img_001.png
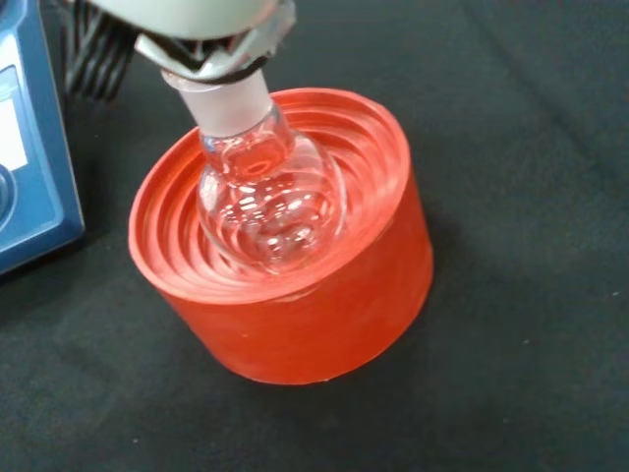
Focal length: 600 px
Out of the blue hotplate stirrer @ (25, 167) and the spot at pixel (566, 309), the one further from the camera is the blue hotplate stirrer @ (25, 167).
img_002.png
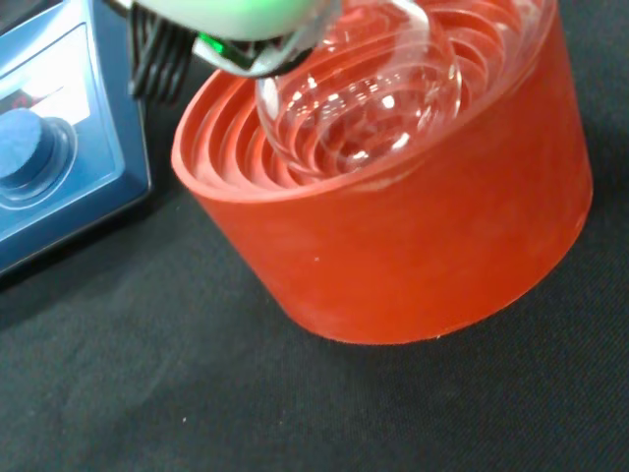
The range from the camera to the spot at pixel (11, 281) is 24.6 cm.
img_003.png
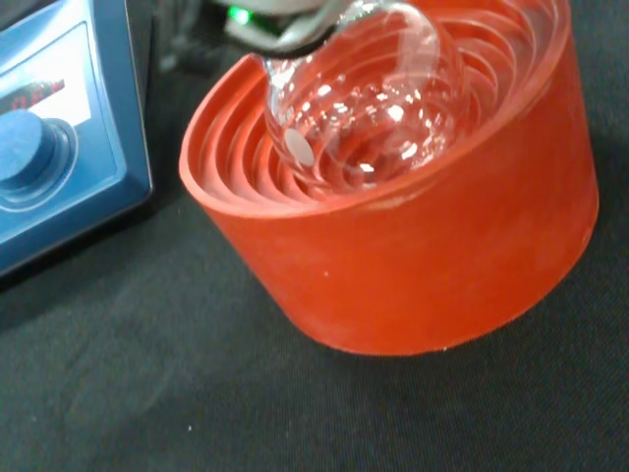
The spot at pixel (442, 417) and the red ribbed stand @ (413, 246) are 3.9 cm apart.
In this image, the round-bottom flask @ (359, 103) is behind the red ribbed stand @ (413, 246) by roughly 2.4 cm.
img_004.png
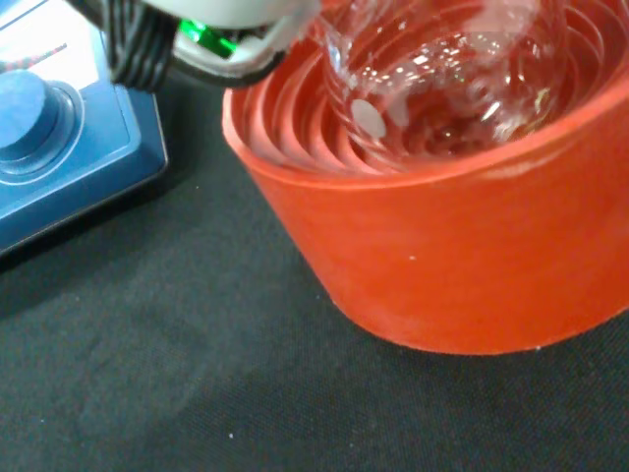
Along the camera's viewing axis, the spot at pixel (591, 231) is 9.9 cm out.
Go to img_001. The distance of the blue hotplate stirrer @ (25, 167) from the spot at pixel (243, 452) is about 16.1 cm.
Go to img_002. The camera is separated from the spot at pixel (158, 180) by 25.2 cm.
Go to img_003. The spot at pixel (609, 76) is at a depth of 17.9 cm.
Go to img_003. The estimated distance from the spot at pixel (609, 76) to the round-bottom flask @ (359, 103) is 8.8 cm.
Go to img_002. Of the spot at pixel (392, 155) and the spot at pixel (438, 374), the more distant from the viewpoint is the spot at pixel (438, 374).
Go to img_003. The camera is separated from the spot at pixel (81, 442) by 16.7 cm.
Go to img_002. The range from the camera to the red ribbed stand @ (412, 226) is 11.5 cm.
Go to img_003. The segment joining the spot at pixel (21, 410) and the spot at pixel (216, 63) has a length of 19.4 cm.
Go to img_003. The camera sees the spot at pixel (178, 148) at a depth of 26.5 cm.
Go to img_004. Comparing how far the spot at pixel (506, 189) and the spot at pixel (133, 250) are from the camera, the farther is the spot at pixel (133, 250).
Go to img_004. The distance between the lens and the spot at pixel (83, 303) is 18.7 cm.
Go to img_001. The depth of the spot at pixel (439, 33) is 30.5 cm.
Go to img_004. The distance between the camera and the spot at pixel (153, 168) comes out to 20.1 cm.
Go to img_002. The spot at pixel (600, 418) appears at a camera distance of 11.1 cm.
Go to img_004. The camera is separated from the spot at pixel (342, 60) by 12.6 cm.
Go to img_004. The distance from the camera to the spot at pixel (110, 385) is 15.9 cm.
